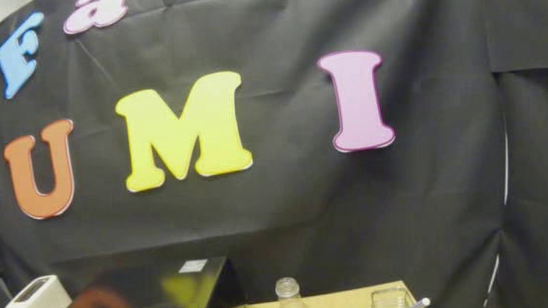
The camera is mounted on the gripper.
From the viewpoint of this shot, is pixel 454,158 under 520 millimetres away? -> no
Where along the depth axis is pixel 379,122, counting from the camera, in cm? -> ~72.9 centimetres
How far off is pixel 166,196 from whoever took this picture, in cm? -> ~76.4 centimetres
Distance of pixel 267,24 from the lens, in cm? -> ~74.2 centimetres
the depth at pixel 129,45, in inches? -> ~29.5 inches
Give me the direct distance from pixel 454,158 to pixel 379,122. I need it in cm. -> ~23.8 centimetres
